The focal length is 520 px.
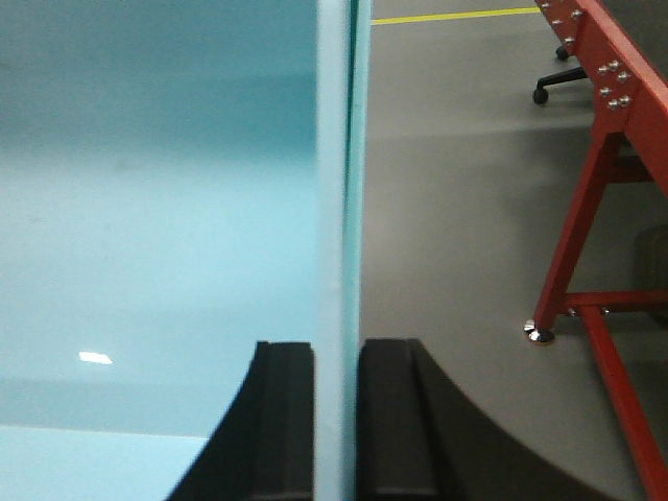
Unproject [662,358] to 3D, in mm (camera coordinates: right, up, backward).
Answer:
(774, -295, -1226)

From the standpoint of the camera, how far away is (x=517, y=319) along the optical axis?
57.93 inches

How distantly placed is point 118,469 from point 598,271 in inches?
65.64

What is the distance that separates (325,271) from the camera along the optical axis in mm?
110

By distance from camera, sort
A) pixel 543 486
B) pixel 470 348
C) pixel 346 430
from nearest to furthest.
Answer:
pixel 543 486, pixel 346 430, pixel 470 348

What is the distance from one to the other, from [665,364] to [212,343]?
1.20m

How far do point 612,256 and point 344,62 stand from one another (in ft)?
5.81

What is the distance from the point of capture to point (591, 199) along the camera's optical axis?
116.5cm

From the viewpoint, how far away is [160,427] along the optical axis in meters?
0.24

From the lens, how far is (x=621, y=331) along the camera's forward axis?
1.45 m

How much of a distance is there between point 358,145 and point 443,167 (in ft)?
6.04

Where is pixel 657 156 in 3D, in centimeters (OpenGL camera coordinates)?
(46.3, 11.1, -74.6)

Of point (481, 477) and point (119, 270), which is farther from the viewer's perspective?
point (119, 270)

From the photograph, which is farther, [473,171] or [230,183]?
[473,171]

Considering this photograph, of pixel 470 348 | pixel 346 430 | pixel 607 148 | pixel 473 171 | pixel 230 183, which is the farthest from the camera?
pixel 473 171

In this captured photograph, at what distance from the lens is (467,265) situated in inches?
62.52

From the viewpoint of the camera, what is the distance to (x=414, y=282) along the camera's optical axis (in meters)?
1.57

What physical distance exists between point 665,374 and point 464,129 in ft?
3.93

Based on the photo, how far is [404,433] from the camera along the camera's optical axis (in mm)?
84

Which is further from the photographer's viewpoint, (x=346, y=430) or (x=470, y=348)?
(x=470, y=348)

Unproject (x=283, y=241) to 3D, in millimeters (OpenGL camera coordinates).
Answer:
(-23, -4, -239)

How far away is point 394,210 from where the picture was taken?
1810 millimetres
